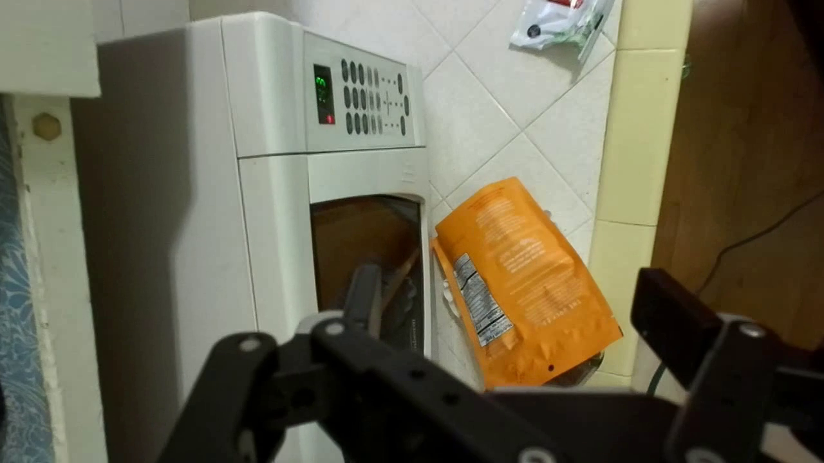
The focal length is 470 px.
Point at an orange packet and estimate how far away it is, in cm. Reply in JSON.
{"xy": [536, 314], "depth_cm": 41.2}
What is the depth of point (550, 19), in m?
0.43
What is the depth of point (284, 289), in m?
0.29
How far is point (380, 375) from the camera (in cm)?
9.0
